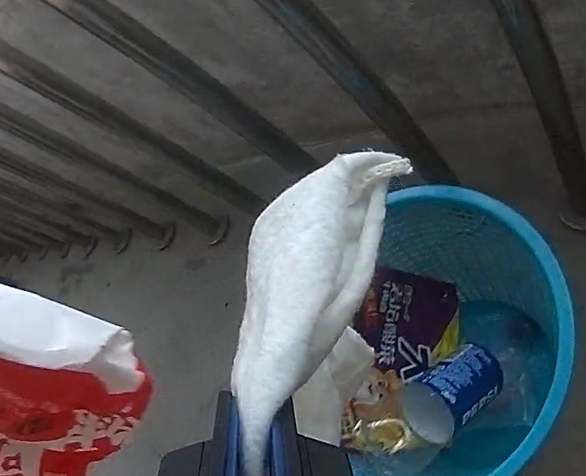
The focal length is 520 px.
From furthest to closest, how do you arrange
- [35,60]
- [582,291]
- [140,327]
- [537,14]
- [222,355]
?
[140,327] > [222,355] > [35,60] > [582,291] > [537,14]

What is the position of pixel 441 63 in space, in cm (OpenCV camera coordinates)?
(17.5, -20.4, 56.0)

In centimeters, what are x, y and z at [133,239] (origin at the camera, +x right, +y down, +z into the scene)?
(-33.8, 0.1, 105.9)

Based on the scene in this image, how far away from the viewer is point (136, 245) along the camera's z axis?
1.038 metres

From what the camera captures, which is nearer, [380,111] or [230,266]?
[380,111]

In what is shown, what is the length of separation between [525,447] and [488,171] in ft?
1.299

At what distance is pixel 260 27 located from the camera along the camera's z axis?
556 mm

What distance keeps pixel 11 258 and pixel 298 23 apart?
1.433 meters

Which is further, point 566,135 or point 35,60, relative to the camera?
point 35,60

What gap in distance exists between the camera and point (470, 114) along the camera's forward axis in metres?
0.635

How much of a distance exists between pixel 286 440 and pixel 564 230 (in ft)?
1.728

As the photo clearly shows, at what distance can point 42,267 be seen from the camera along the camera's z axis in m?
1.318

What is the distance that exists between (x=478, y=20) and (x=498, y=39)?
0.034 metres

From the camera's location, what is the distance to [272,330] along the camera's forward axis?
112 mm

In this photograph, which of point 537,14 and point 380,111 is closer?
point 537,14

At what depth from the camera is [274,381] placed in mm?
102

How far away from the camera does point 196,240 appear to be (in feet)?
2.997

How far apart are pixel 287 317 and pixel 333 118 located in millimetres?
624

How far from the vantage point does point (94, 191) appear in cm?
91.4

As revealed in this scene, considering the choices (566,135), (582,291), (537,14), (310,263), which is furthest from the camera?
(582,291)

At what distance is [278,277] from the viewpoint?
122 mm

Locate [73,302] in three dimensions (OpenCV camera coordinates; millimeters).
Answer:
(-518, 147, 1132)

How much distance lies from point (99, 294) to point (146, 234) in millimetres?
214
